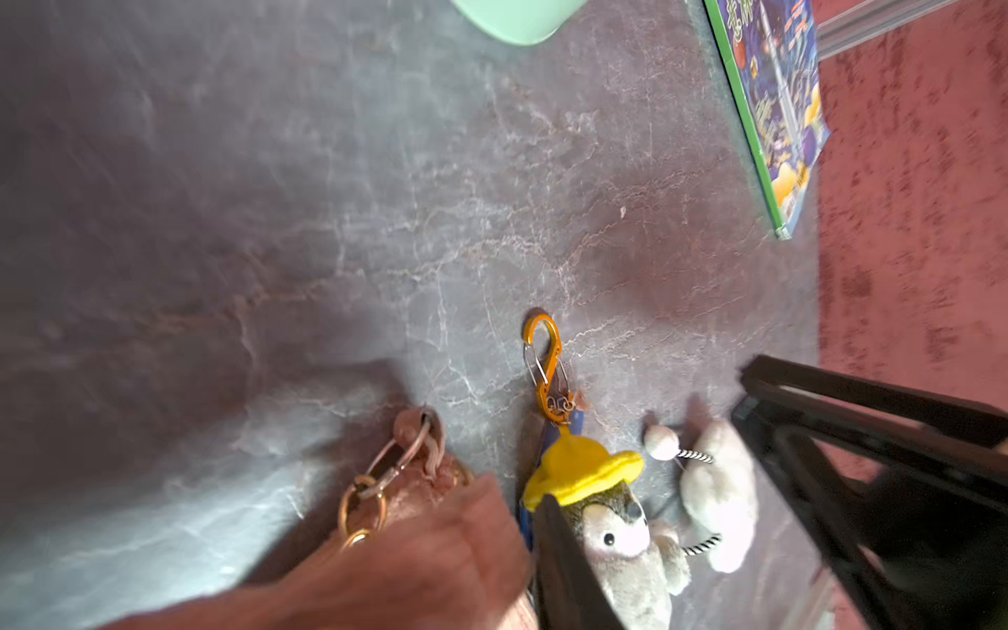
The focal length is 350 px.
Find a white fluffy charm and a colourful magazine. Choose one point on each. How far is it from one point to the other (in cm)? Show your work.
White fluffy charm: pixel (719, 478), depth ≈ 24.8 cm
Colourful magazine: pixel (764, 31), depth ≈ 34.8 cm
Gap in the image plane ≈ 38.3 cm
Depth gap = 34.8 - 24.8 = 10.0 cm
Straight-line distance = √(gap in the image plane² + depth gap²) = √(38.3² + 10.0²) = 39.6 cm
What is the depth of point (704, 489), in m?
0.248
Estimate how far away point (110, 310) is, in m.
0.096
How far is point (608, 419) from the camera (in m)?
0.223
